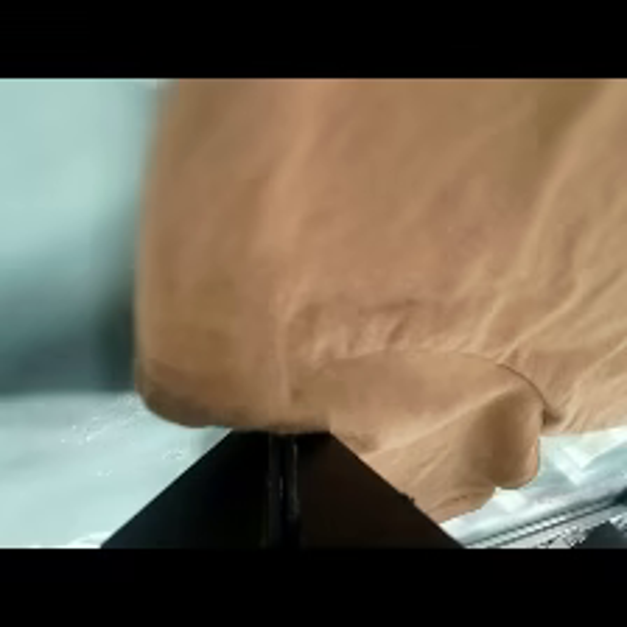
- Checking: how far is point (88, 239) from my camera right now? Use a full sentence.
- Seen from the camera, point (88, 239) lies at a depth of 10.8 centimeters.
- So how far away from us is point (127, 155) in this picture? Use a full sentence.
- The estimated depth of point (127, 155) from the camera is 10.2 centimeters.
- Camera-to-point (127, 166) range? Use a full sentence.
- Point (127, 166) lies at roughly 10.3 centimeters from the camera.
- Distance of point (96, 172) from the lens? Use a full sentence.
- Measured from the camera, point (96, 172) is 10.1 centimeters away.
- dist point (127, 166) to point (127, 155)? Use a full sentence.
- In the real scene, point (127, 166) and point (127, 155) are separated by 0.2 centimeters, point to point.
